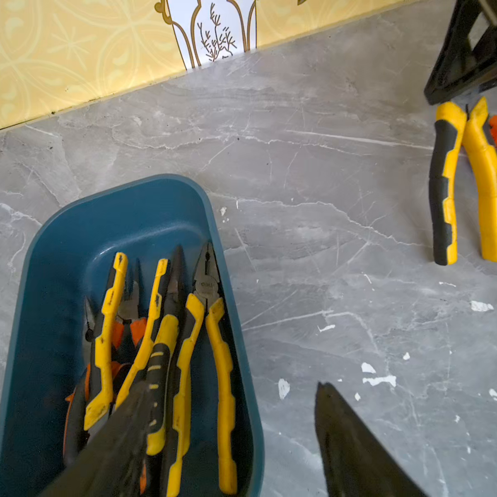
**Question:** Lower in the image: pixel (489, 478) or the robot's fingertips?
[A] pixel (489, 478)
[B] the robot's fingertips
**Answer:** A

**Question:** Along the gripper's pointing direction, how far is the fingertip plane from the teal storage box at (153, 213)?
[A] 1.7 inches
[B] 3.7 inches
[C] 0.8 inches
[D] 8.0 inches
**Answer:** D

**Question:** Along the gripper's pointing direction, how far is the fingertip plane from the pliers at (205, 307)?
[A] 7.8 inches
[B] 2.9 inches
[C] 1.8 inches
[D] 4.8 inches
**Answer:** D

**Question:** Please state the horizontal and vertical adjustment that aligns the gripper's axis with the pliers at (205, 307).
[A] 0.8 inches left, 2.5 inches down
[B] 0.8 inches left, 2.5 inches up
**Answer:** A

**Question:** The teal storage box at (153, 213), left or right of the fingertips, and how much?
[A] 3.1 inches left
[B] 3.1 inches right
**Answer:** A

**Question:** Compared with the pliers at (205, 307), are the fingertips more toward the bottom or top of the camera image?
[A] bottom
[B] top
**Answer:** A

